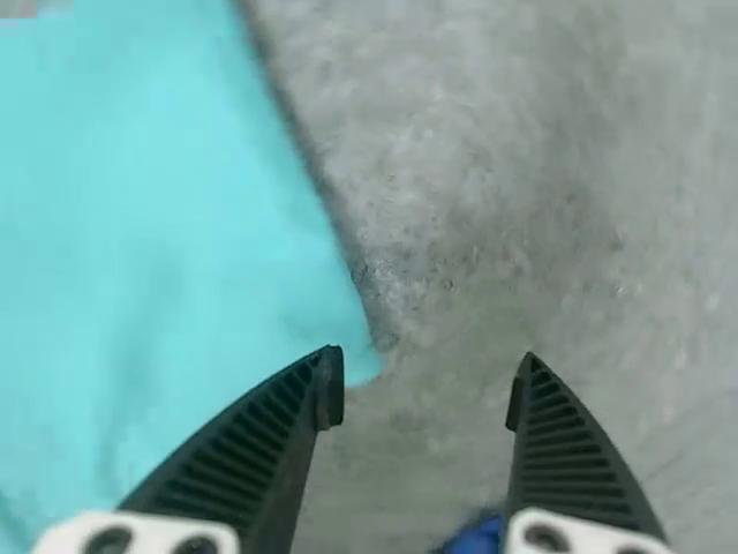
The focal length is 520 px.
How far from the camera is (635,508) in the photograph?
0.080 metres

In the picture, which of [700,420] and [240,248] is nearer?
[240,248]

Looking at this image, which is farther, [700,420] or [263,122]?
[700,420]

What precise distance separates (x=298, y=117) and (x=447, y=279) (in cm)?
8.4

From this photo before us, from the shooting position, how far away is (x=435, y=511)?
220 mm

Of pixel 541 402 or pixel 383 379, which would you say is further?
pixel 383 379

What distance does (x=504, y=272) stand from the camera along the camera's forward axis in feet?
0.696

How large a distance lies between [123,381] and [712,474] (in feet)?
0.877

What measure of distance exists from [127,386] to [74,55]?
112mm

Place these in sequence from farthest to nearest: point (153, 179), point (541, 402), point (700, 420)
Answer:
point (700, 420) → point (153, 179) → point (541, 402)

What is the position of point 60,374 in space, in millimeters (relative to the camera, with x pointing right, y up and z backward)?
(-105, -35, -182)

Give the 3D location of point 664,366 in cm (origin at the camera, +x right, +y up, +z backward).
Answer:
(13.4, -4.2, -23.6)

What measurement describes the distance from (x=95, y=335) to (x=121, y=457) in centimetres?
4.6

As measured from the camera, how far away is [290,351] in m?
0.197

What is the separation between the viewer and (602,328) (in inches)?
8.89

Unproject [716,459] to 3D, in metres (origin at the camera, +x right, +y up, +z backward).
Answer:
(0.169, -0.090, -0.250)

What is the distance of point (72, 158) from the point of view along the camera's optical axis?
0.174 m

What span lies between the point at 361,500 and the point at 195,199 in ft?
0.440

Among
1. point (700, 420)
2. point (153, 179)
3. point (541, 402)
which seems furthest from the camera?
point (700, 420)

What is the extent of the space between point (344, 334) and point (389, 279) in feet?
0.089

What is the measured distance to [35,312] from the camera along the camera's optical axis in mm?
178

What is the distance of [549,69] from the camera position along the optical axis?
0.204 m

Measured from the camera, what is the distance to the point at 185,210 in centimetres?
18.3
